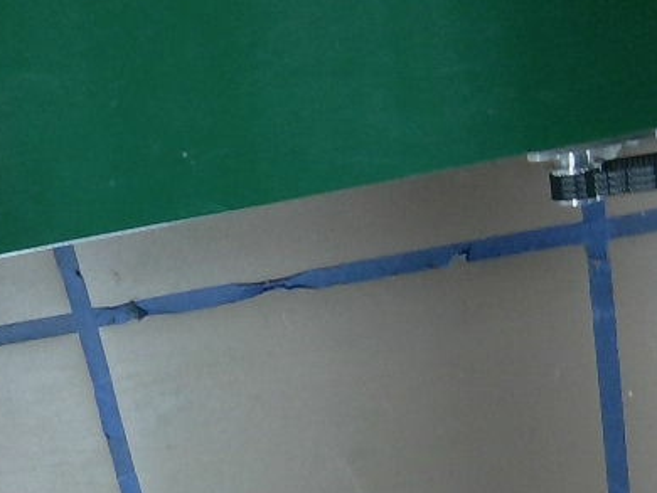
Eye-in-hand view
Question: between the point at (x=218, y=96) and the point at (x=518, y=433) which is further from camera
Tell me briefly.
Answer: Probably the point at (x=518, y=433).

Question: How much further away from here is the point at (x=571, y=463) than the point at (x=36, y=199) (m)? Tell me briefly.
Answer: The gap is 0.098 m.

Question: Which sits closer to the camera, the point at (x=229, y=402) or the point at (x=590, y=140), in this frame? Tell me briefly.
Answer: The point at (x=590, y=140) is nearer.

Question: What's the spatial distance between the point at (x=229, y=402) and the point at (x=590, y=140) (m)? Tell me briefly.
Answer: Estimated: 0.206 m.

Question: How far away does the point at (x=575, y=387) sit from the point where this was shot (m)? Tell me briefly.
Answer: Somewhere near 0.374 m.

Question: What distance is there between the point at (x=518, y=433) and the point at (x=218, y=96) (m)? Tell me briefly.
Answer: Somewhere around 0.220 m.

